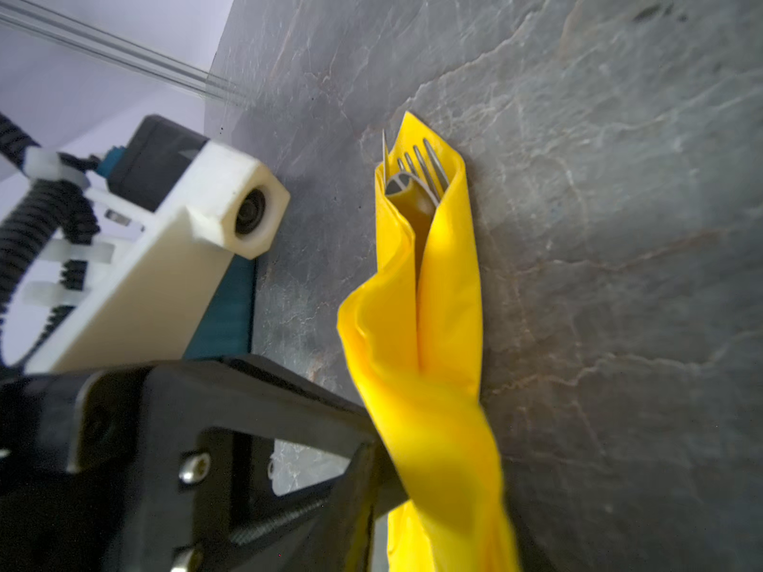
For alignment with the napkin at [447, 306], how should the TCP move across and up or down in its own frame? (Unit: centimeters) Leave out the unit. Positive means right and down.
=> (1.0, -3.4)
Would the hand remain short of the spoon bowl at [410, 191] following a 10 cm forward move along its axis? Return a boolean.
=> false
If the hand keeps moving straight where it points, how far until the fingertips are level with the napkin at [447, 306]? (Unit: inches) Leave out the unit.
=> 1.0
